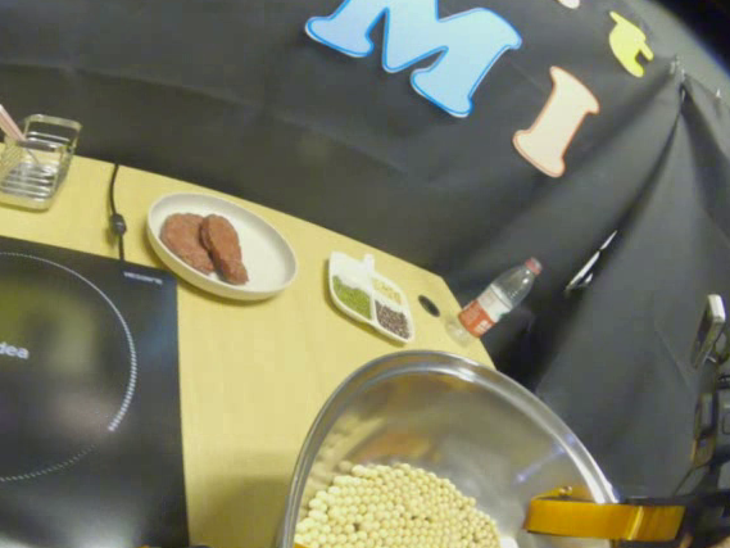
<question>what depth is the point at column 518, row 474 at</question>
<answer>26.0 cm</answer>
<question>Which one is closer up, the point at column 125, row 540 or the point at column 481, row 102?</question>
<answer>the point at column 125, row 540</answer>
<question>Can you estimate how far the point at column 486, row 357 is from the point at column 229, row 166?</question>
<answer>65.8 cm</answer>
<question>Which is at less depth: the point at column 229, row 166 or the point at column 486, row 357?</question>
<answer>the point at column 229, row 166</answer>
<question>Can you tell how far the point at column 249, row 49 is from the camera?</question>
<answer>54.5 cm</answer>
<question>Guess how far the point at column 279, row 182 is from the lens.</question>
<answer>73.3 cm</answer>
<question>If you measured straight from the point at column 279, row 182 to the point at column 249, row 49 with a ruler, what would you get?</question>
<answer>28.8 cm</answer>
